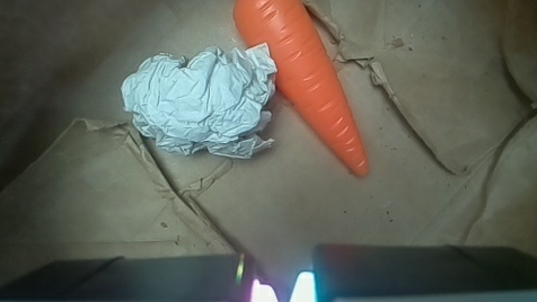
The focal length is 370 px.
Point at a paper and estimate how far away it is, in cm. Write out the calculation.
Pixel: (204, 103)
Edges: (125, 109), (267, 100)
Apparent size = √((267 − 125)² + (109 − 100)²) = 142 px
Actual size ≈ 5.0 cm
Depth = focal length × actual size / apparent size = 370 × 5.0 / 142 = 13.0 cm
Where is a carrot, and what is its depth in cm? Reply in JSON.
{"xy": [270, 12], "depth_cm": 14.8}
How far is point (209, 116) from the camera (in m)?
0.127
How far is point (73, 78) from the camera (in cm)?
15.9
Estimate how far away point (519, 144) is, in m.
0.169
